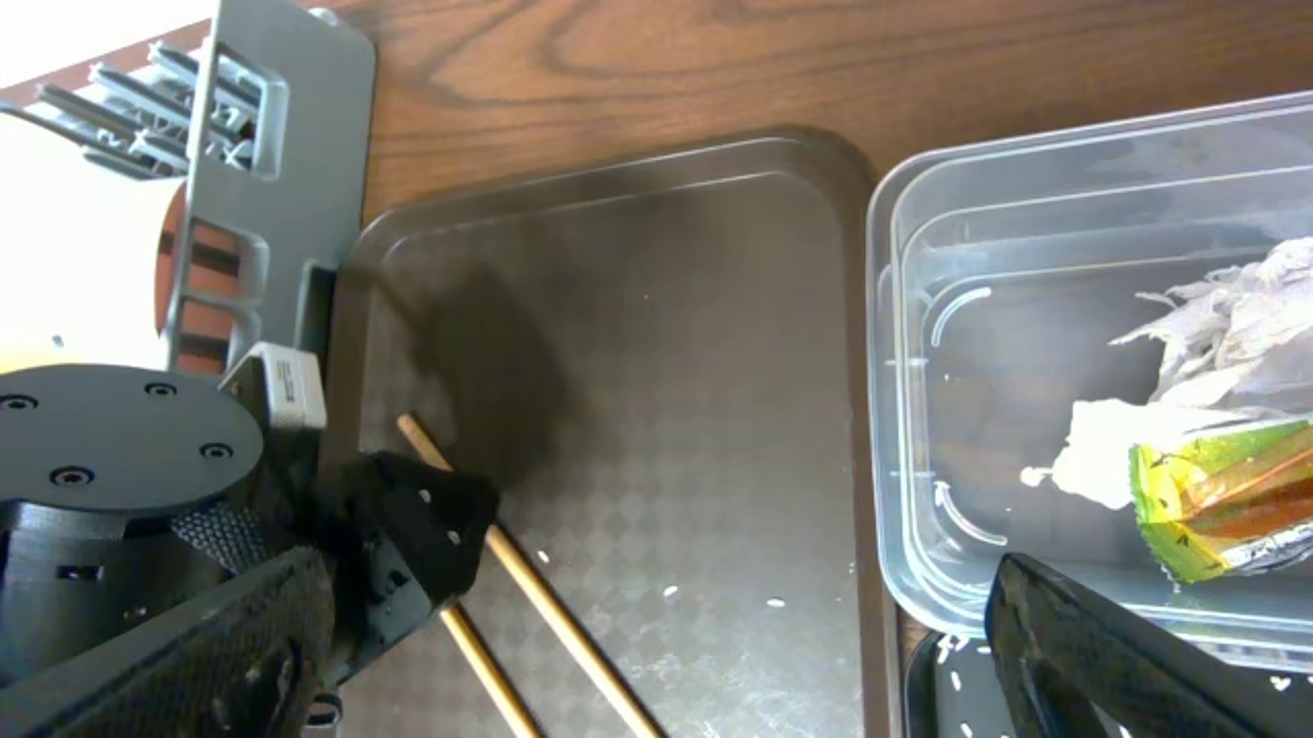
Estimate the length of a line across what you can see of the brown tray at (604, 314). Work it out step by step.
Actual size ~ 24.2 cm
Edge pixels: (590, 171), (616, 662)
Apparent size = sqrt((616 - 590)**2 + (662 - 171)**2) = 492 px
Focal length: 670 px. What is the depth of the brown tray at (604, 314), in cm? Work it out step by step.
Depth = focal length * actual size / apparent size = 670 * 24.2 / 492 = 33.0 cm
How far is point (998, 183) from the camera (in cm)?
19.3
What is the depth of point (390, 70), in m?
0.42
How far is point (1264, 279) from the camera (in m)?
0.22
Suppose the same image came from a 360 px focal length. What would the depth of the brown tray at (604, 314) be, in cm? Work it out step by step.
Depth = focal length * actual size / apparent size = 360 * 24.2 / 492 = 17.7 cm
